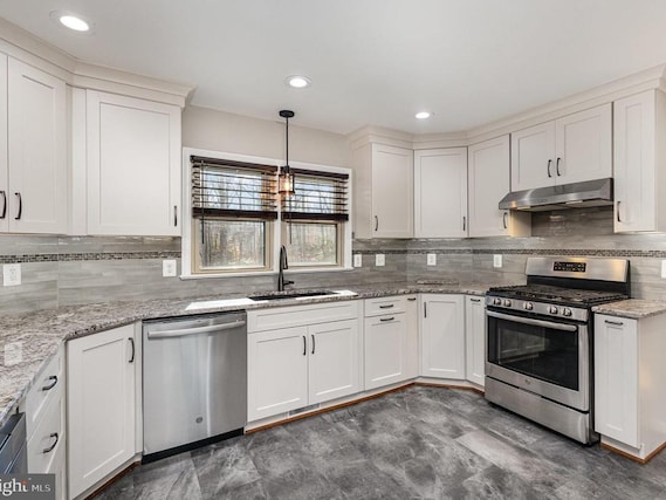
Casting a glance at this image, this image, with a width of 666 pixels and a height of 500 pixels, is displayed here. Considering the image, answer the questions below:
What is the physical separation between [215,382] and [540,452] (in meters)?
2.14

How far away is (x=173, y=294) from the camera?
9.62ft

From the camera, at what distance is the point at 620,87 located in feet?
8.12

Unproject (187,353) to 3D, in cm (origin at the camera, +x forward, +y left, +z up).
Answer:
(240, 91, -65)

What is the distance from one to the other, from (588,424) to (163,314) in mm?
2791

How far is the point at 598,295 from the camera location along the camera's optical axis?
102 inches

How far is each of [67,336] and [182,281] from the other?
114 cm

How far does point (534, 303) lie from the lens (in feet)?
8.70

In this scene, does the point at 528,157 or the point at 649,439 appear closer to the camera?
the point at 649,439

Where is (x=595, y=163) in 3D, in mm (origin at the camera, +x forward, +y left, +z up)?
(2657, -1927, 637)

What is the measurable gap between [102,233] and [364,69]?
198cm

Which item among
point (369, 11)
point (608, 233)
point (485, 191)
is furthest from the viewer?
point (485, 191)

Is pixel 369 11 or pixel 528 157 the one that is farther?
pixel 528 157

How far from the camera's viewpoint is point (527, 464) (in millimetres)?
2207

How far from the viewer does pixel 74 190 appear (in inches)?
92.9

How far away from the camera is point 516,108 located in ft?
9.93

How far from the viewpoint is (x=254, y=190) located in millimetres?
3304

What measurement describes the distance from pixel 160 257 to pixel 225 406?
3.97ft

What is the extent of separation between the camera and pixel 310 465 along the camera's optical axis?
228 centimetres

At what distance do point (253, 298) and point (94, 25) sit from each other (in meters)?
1.94

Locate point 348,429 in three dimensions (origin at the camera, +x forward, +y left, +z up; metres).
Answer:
(2.71, -0.11, -1.30)

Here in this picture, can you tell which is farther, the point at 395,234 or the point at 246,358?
the point at 395,234

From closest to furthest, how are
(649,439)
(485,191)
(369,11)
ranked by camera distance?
(369,11)
(649,439)
(485,191)
